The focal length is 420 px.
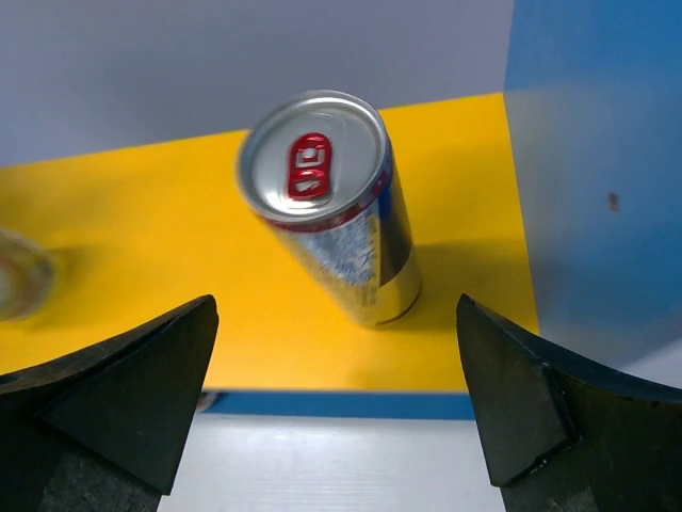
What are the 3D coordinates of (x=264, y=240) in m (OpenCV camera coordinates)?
(-0.061, -0.010, 0.300)

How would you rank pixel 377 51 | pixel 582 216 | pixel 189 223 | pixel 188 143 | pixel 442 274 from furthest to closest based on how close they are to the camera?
1. pixel 377 51
2. pixel 188 143
3. pixel 189 223
4. pixel 442 274
5. pixel 582 216

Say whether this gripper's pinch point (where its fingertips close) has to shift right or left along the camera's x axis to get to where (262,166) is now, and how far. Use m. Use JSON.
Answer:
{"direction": "left", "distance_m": 0.025}

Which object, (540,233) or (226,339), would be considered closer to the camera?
(540,233)

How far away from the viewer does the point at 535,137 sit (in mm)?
210

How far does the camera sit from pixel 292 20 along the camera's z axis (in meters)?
0.397

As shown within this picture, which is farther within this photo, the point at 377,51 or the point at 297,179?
the point at 377,51

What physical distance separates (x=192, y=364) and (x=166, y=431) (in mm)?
22

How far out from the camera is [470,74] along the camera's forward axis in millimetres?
452

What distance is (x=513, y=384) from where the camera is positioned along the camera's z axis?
3.76 inches

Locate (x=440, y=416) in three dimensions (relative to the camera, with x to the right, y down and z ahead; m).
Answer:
(0.101, 0.180, 0.464)

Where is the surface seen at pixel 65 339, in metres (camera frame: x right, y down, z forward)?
(-0.213, 0.064, 0.312)

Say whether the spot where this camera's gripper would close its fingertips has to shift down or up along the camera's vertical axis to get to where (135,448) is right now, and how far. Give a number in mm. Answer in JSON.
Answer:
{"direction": "down", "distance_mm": 26}

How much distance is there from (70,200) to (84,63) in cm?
17.2

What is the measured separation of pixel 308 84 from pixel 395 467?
43.7cm

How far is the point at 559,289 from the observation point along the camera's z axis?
190 millimetres

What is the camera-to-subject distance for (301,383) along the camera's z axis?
25.2 cm

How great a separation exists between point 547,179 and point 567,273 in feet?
0.152

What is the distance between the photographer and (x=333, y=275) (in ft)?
0.585

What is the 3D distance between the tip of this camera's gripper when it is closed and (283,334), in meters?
0.129

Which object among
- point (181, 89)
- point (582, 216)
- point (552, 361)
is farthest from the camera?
point (181, 89)

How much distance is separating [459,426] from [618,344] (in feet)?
1.213

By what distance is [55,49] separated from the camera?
0.424 m

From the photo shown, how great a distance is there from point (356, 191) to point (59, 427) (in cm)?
9.6

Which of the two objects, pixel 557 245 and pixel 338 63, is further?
pixel 338 63

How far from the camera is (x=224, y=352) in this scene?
0.899 feet

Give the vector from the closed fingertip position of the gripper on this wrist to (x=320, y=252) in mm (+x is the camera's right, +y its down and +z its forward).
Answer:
(-6, -19, 7)
